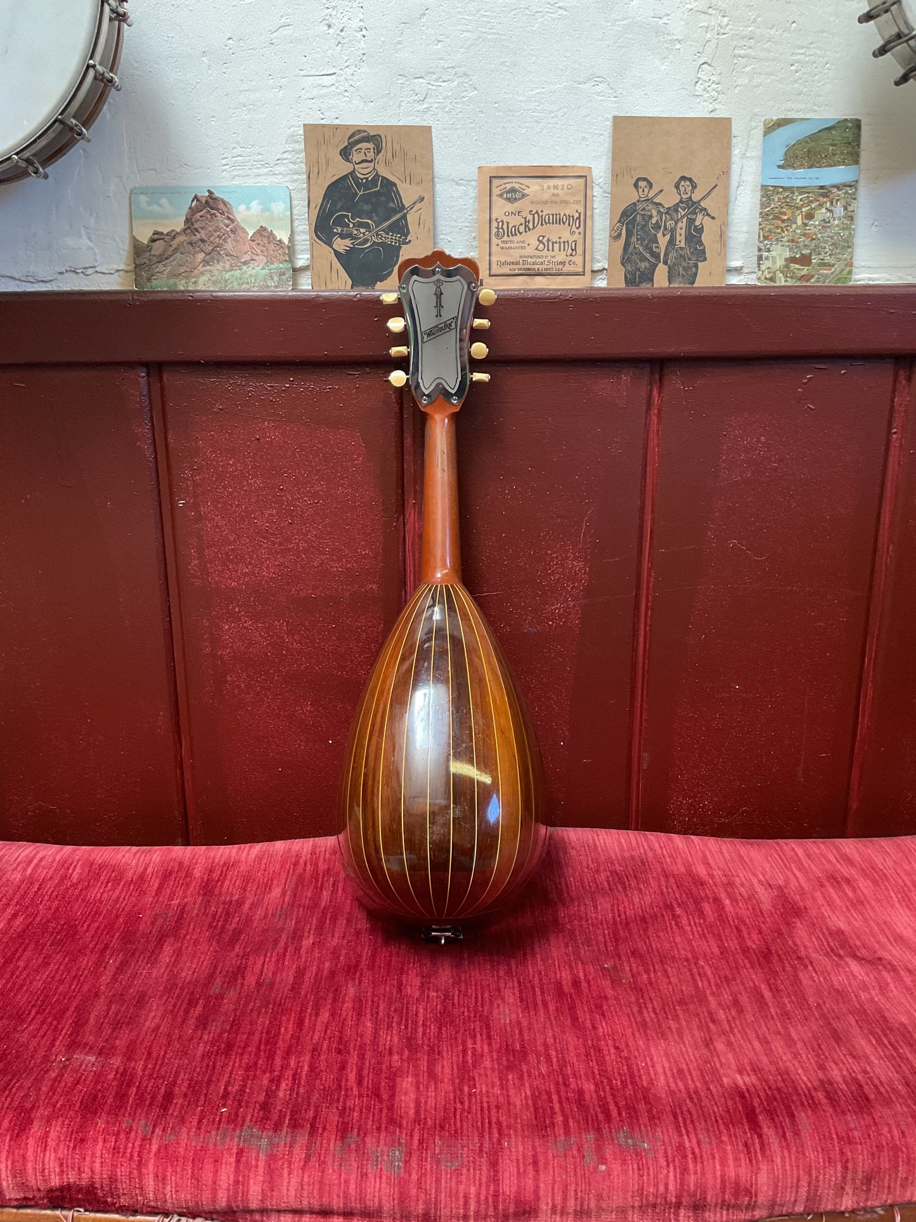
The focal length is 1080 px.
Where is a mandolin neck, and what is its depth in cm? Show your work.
Location: (440, 502)
Edges: (440, 400), (440, 583)
Apparent size = 583 − 400 = 183 px
Real size ≈ 15.5 cm
Depth = focal length × real size ÷ apparent size = 1080 × 15.5 ÷ 183 = 91.5 cm
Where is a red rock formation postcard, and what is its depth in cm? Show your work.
Location: (212, 237)
Edges: (133, 234), (288, 240)
Apparent size = √((288 − 133)² + (240 − 234)²) = 155 px
Real size ≈ 13.9 cm
Depth = focal length × real size ÷ apparent size = 1080 × 13.9 ÷ 155 = 96.9 cm
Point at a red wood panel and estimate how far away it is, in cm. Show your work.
Location: (760, 591)
Edges: (734, 834), (785, 364)
Apparent size = √((785 − 734)² + (834 − 364)²) = 473 px
Real size ≈ 45.1 cm
Depth = focal length × real size ÷ apparent size = 1080 × 45.1 ÷ 473 = 103.0 cm
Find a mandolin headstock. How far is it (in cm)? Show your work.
Location: (438, 329)
Edges: (437, 413), (440, 250)
Apparent size = √((440 − 437)² + (413 − 250)²) = 163 px
Real size ≈ 13.5 cm
Depth = focal length × real size ÷ apparent size = 1080 × 13.5 ÷ 163 = 89.4 cm
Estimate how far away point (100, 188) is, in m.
0.96
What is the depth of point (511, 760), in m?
0.83
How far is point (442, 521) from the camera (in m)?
0.91
